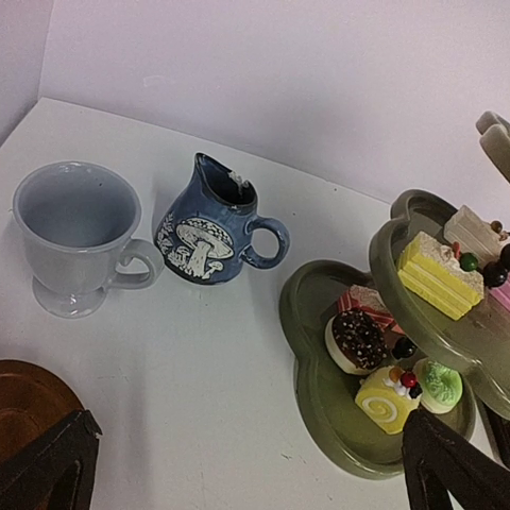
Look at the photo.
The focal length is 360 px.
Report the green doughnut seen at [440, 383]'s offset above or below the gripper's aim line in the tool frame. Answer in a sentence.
The up/down move of the end effector in its own frame that lines it up with the green doughnut seen at [440, 383] is 187 millimetres down.
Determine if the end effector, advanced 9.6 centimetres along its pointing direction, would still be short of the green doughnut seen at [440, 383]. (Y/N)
Y
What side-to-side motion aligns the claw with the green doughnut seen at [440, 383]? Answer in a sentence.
With respect to the gripper tips, the lateral displacement of the green doughnut seen at [440, 383] is 202 millimetres to the right.
